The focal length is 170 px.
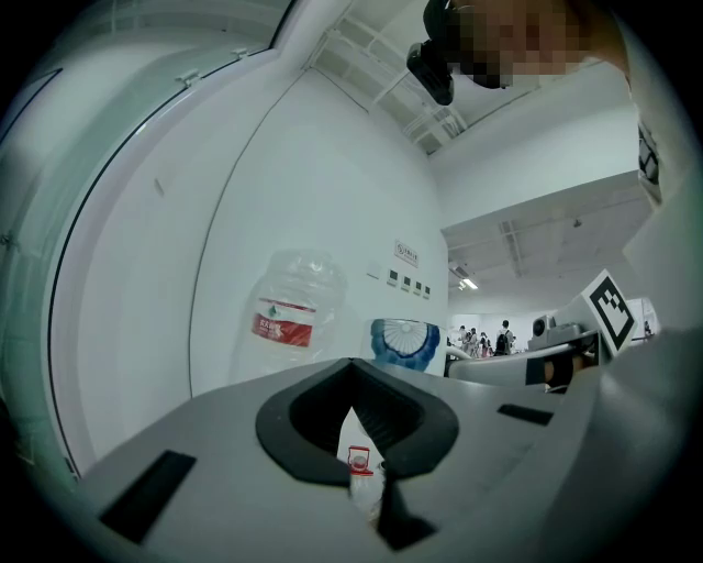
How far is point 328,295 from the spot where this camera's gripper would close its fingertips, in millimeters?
346

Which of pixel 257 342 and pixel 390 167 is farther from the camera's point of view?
pixel 390 167

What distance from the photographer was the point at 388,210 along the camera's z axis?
3.444 ft

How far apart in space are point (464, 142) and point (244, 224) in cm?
247.6

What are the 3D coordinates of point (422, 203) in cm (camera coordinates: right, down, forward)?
(66.2, -69.7, 136.6)

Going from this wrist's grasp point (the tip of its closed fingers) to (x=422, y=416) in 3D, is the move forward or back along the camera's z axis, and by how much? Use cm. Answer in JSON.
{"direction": "back", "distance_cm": 6.3}

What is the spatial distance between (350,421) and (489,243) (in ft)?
14.237

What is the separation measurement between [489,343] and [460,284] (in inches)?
105.92

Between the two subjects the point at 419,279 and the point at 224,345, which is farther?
the point at 419,279

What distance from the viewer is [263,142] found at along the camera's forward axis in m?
0.606

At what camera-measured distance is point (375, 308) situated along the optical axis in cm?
86.6

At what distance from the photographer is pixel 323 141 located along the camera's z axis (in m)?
0.821

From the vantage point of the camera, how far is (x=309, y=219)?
708 millimetres

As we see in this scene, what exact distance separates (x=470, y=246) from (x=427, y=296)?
11.013 feet

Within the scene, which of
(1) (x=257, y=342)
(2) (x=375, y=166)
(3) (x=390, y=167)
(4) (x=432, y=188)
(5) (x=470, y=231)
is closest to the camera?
(1) (x=257, y=342)

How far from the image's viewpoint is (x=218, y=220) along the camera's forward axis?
0.489 m

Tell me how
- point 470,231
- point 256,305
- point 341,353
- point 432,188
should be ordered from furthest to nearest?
point 432,188
point 470,231
point 341,353
point 256,305

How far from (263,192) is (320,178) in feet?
1.033

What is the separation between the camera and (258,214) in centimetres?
58.0

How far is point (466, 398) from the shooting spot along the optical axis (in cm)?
4.9

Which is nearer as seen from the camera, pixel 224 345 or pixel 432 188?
pixel 224 345

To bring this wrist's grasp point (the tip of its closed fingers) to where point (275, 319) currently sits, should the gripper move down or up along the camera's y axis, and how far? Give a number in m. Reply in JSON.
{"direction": "down", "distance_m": 0.043}

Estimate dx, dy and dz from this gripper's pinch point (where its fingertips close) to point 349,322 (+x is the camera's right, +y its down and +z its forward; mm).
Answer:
(-7, 146, 657)

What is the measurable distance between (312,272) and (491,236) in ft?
13.054

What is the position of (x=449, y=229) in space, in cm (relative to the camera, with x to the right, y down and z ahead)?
(98.0, -50.2, 144.7)

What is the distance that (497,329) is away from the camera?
15.436 feet

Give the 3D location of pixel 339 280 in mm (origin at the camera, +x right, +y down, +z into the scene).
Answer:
(-29, 2, 491)
